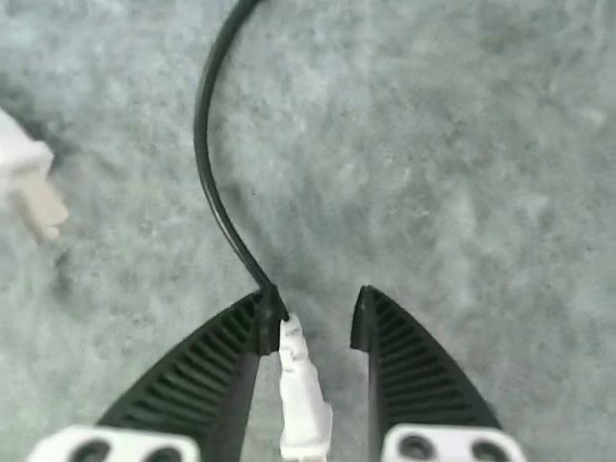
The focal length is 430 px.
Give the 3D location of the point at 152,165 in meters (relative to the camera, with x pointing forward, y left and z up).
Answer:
(0.122, 0.046, 0.019)

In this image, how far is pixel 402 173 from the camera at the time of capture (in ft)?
0.413

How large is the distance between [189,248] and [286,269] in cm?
3.0

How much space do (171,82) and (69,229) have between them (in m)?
0.052

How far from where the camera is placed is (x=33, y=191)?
108 mm

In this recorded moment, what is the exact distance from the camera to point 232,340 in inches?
4.11

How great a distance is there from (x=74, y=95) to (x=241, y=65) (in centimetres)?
4.5

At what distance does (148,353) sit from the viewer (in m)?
0.139

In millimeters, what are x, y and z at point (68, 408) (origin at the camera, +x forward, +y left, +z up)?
(143, 82, -58)

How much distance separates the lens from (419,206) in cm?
12.9

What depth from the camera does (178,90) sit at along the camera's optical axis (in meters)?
0.117

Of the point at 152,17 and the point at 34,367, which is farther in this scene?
the point at 34,367

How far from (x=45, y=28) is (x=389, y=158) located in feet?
0.318

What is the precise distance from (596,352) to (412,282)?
0.069 metres

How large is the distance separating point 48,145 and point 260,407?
10.2cm

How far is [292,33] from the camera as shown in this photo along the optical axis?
11.5 centimetres

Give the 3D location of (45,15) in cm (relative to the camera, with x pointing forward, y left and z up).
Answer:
(11.1, 7.0, 5.5)

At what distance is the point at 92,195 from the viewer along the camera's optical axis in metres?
0.124

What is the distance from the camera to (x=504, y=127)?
0.123m

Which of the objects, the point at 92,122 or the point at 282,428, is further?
the point at 282,428

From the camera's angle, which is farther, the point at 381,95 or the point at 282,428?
the point at 282,428
